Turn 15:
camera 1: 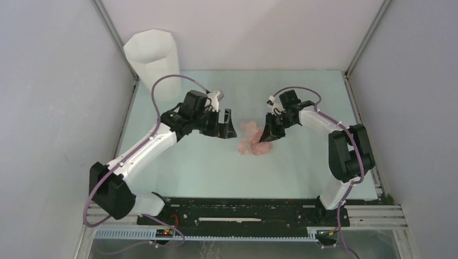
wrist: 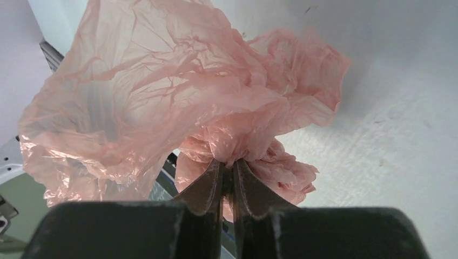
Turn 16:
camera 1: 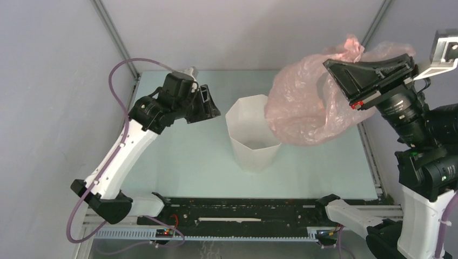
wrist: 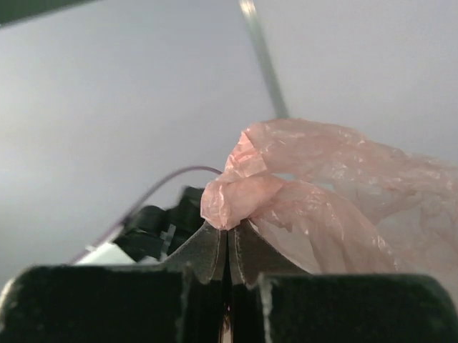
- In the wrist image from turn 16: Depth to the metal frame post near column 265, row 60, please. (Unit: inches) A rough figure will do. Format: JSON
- {"answer_in": 40}
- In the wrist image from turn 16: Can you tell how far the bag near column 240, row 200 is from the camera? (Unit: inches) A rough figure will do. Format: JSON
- {"answer_in": 4}
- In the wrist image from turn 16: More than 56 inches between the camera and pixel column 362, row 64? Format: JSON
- {"answer": false}
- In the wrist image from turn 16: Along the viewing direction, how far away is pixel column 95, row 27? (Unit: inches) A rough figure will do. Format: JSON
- {"answer_in": 30}
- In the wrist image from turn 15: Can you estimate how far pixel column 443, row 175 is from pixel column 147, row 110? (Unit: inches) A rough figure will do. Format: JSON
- {"answer_in": 7}
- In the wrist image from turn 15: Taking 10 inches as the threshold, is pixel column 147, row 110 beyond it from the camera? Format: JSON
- {"answer": false}
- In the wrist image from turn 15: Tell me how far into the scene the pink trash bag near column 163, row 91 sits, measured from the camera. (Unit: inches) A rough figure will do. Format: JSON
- {"answer_in": 5}
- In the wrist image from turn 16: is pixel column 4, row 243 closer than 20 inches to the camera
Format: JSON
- {"answer": false}
